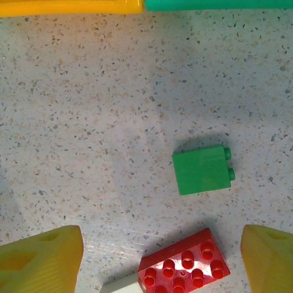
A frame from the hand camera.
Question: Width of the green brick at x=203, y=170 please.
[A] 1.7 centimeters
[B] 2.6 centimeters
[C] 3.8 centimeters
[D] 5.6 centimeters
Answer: C

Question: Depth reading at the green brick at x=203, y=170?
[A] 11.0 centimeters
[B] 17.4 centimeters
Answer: B

